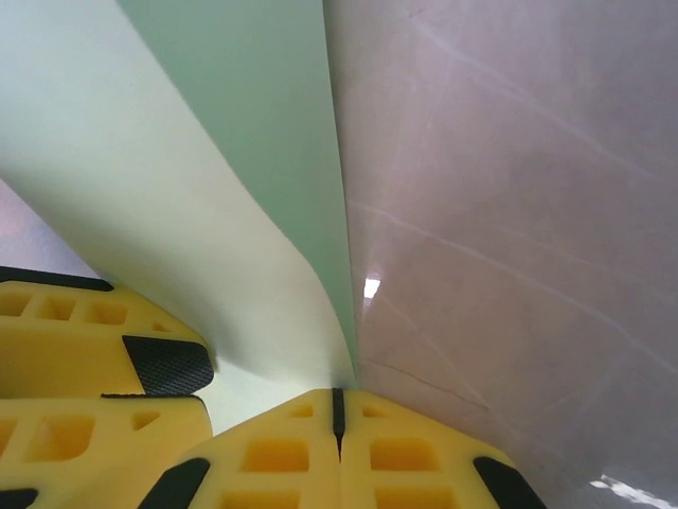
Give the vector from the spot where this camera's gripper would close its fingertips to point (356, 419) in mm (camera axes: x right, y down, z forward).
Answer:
(3, -6, -18)

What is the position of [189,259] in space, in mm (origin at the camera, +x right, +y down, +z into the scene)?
(-37, 1, 105)

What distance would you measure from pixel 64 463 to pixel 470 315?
2.97 inches

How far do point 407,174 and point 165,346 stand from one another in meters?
0.083

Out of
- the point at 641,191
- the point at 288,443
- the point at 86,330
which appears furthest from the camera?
the point at 86,330

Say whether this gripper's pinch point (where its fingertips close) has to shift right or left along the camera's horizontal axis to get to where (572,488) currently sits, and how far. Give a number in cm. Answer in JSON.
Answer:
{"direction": "right", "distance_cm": 3.8}

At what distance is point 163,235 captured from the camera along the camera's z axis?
106 mm

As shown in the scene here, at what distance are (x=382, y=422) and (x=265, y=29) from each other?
0.069 metres

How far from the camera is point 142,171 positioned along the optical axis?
0.099m

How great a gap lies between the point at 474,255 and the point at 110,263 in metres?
0.103

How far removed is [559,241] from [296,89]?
0.150 ft

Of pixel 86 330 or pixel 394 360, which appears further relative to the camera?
pixel 86 330

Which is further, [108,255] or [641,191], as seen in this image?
[108,255]

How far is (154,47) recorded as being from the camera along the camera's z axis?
0.260ft

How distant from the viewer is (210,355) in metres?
0.119

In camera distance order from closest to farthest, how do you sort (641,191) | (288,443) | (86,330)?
(641,191)
(288,443)
(86,330)

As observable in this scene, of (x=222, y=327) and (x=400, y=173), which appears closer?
(x=400, y=173)

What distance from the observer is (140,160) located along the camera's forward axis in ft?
0.320

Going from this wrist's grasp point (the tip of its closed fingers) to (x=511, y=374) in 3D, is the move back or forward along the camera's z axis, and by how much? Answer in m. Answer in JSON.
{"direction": "back", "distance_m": 0.027}

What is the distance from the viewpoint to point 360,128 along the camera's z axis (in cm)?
6.3

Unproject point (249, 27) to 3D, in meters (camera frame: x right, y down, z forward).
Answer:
(-0.014, -0.037, 0.067)

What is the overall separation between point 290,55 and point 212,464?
0.211 ft

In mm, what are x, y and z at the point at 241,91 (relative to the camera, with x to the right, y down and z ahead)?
(-17, -29, 74)

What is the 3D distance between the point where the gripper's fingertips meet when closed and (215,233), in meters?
0.049

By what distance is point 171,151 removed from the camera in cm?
9.1

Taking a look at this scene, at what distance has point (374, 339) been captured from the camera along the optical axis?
0.080 metres

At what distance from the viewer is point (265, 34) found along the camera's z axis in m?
0.066
